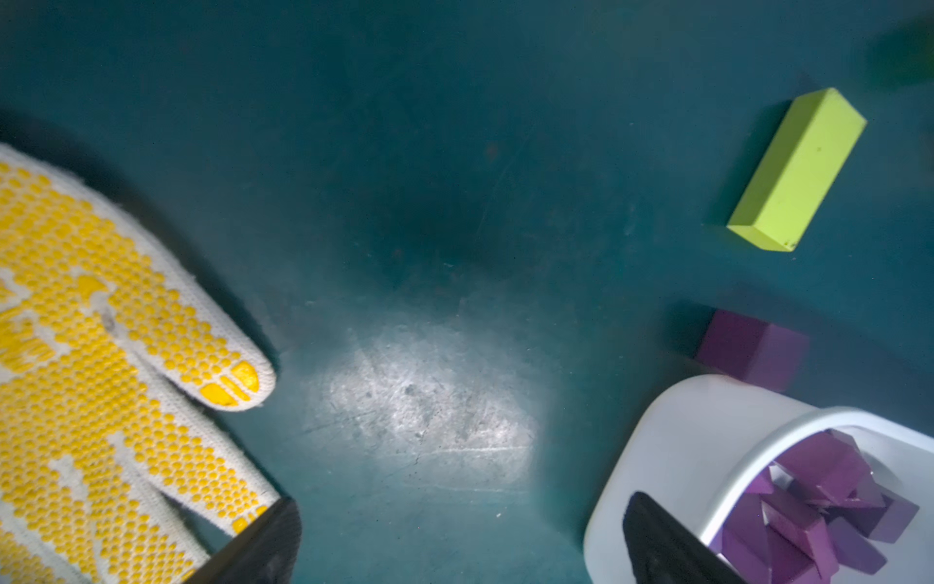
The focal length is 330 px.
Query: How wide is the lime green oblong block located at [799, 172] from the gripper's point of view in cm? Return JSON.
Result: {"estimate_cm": 3.2}
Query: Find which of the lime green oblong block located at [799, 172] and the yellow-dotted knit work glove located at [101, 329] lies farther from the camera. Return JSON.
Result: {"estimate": "lime green oblong block"}
